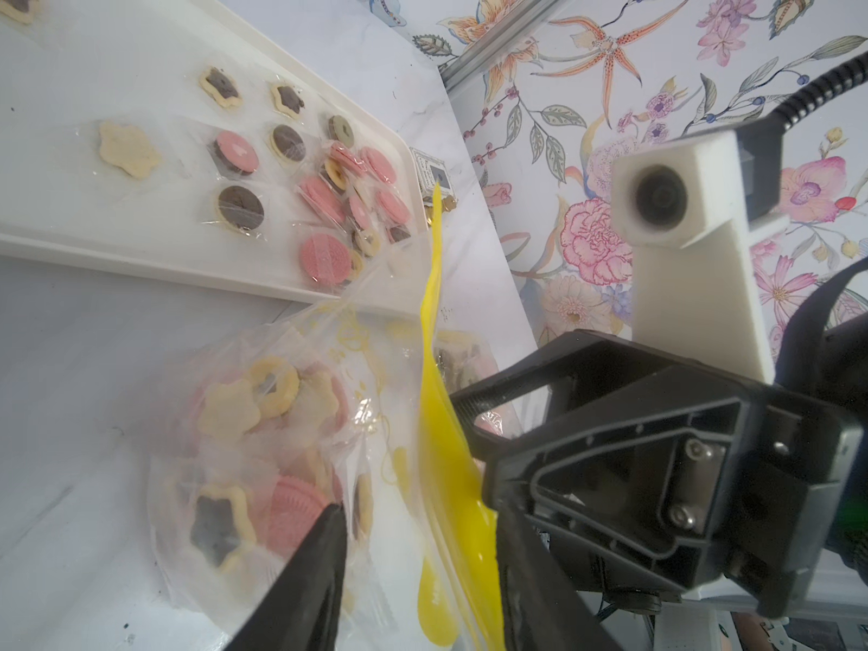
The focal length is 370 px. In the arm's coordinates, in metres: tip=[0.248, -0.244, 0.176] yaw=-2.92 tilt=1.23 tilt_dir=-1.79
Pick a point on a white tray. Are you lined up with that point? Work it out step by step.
White tray: pixel (7, 82)
Where the gripper would land if lowered straight down: (178, 538)
Error right in the image: about -0.141 m
Error up in the image: about 0.184 m
Image right, in the arm's axes = (cos(yaw), sin(yaw)) = (cos(-2.92), sin(-2.92)) = (-0.976, -0.220)
Image up, in the arm's axes = (-sin(yaw), cos(yaw)) = (0.220, -0.976)
Move = error right * image right + error up * image up = -0.141 * (-0.976, -0.220) + 0.184 * (0.220, -0.976) = (0.178, -0.149) m
Goal = tip + move = (0.248, -0.244) + (0.178, -0.149) = (0.426, -0.393) m
Distance to move = sqrt(0.178^2 + (-0.149)^2) = 0.232 m
Lined up (within 0.02 m)? 0.232 >= 0.02, so no
